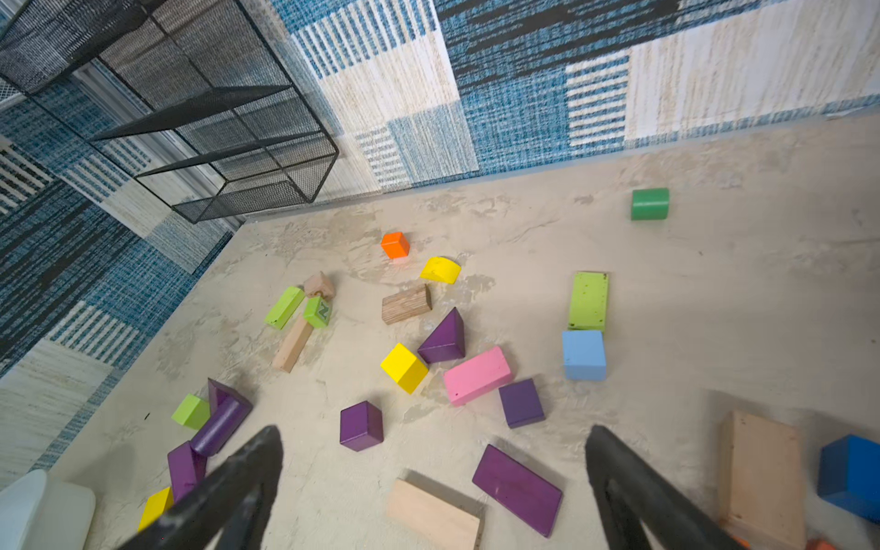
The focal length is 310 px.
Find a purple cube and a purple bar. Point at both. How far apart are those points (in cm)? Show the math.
Purple cube: at (362, 434), depth ≈ 27.8 cm
Purple bar: at (508, 482), depth ≈ 22.8 cm
Gap in the image plane ≈ 12.0 cm
Depth gap = 27.8 − 22.8 = 5.0 cm
Distance = √(gap in the image plane² + depth gap²) = √(12.0² + 5.0²) = 13.0 cm
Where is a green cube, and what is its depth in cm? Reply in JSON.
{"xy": [588, 310], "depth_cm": 28.2}
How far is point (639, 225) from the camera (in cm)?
33.4
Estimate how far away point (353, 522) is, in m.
0.27
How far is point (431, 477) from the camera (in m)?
0.26
